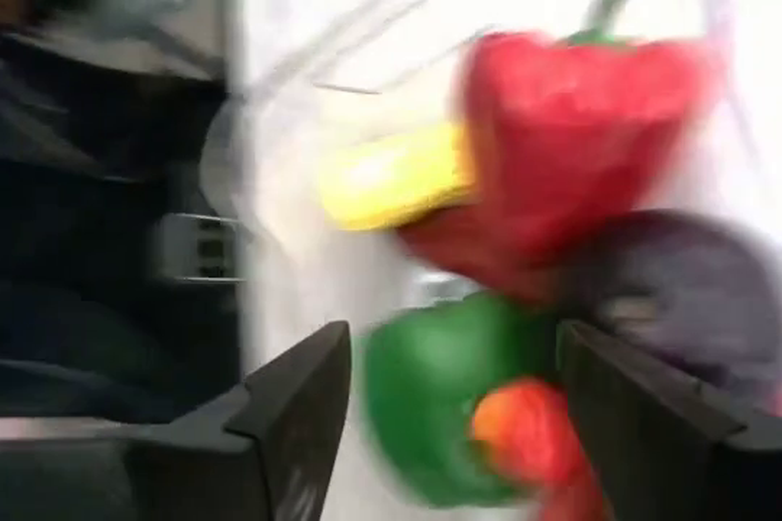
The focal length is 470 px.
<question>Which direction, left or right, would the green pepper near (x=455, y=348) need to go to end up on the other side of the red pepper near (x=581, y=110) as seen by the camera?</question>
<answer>right</answer>
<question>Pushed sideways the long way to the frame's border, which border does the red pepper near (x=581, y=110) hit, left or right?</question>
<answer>left</answer>
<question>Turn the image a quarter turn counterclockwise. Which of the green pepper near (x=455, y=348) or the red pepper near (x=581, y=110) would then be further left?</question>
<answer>the red pepper</answer>
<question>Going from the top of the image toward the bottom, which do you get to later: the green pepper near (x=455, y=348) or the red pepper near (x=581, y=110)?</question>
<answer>the green pepper</answer>
